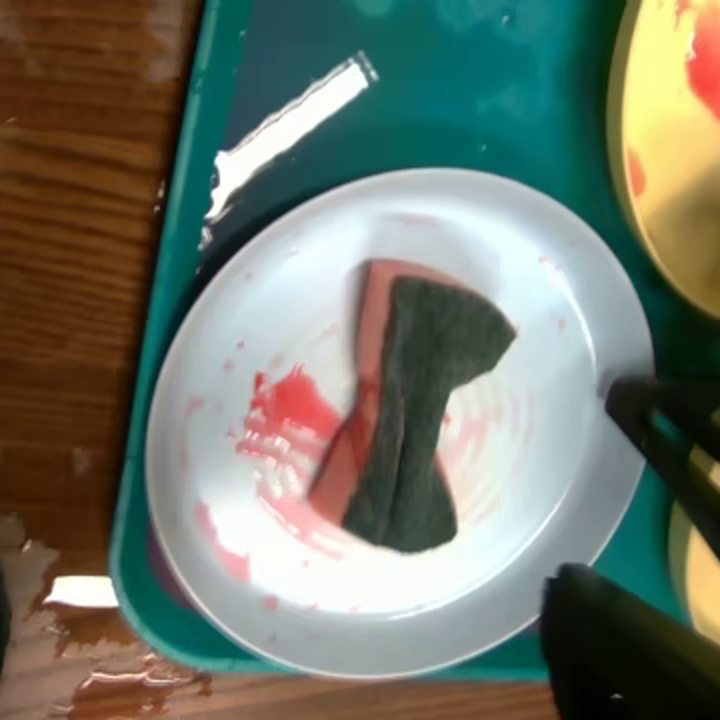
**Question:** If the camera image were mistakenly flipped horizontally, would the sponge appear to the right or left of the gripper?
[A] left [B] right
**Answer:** [A]

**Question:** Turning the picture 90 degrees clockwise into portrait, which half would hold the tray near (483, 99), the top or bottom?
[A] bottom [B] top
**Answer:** [A]

